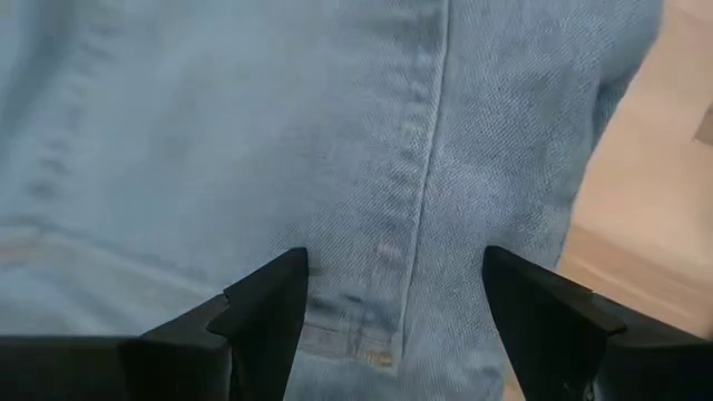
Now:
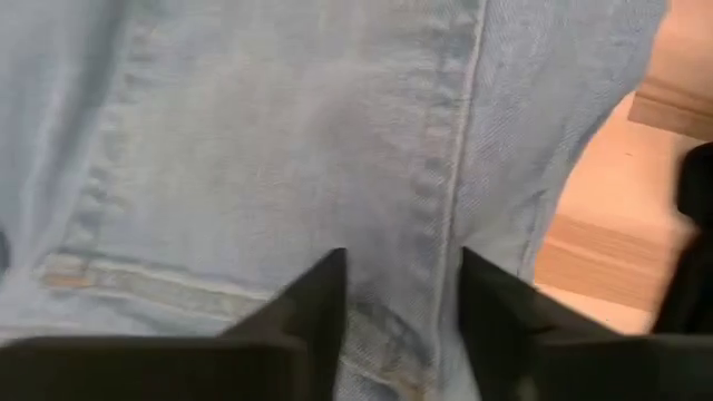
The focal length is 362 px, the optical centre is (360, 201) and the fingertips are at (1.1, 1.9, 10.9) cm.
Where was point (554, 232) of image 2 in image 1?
[581, 251]
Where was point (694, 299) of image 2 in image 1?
out of view
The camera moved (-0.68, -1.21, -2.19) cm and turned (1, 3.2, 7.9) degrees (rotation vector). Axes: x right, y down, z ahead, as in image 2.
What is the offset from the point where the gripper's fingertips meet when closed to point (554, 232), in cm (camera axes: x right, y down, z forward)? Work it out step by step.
Match in image 1: (581, 251)
Lens distortion: small
Corrected for the turn = (581, 251) rotated by (-1, -3.2, -7.9) degrees = (560, 227)
Shift in x = 560 − 554 = 6 px, too small to triangulate
Depth ≈ 17.8 cm
Right of the camera = (x − centre x) × depth / focal length = (554 − 360) × 17.8 / 362 = 9.5 cm
Down from the camera = (y − centre y) × depth / focal length = (232 − 201) × 17.8 / 362 = 1.5 cm
From the fingertips = (right, down, depth) − fingertips = (9.5, 1.5, 17.8) − (1.1, 1.9, 10.9) = (8.4, -0.4, 6.9) cm
Would closing now pinch that exact spot? no
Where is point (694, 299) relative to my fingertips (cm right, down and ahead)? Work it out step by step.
Match in image 1: out of view, so can't triangulate
Depth ≈ 18.0 cm
Right of the camera ≈ 16.8 cm
Down from the camera ≈ 4.9 cm
From the fingertips = (right, down, depth) − fingertips = (16.8, 4.9, 18.0) − (1.1, 1.9, 10.9) = (15.7, 3.0, 7.1) cm
Would closing now pinch that exact spot? no
